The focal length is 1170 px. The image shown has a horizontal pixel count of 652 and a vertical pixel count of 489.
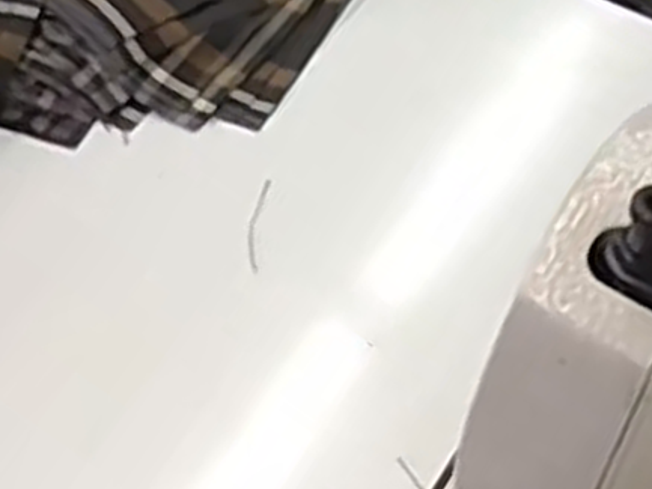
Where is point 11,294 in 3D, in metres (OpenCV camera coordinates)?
(-0.132, 0.020, 0.495)

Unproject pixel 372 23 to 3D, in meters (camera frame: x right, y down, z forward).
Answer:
(0.024, -0.115, 0.598)

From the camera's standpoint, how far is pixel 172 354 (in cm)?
50.9

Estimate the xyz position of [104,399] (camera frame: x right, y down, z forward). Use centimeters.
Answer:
(-9.4, 6.5, 50.3)

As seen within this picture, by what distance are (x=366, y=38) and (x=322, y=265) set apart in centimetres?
13.6

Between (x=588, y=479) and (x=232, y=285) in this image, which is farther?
(x=232, y=285)

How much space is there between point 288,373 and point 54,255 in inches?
4.49

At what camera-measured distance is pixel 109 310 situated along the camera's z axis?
504 millimetres

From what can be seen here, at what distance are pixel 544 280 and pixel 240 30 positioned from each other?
377 mm

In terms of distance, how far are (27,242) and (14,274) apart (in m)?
0.01

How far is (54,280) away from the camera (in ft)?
1.65

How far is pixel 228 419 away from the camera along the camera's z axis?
0.52m

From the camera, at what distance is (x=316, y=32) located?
1.938 ft

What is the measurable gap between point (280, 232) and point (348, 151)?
0.06m

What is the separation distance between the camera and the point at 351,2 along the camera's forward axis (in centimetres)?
60.5

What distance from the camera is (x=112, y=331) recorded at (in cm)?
50.2

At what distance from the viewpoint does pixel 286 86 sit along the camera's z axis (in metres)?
0.57

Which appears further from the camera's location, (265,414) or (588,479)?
(265,414)

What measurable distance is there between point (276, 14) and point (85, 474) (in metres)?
0.24

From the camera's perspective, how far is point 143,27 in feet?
1.84
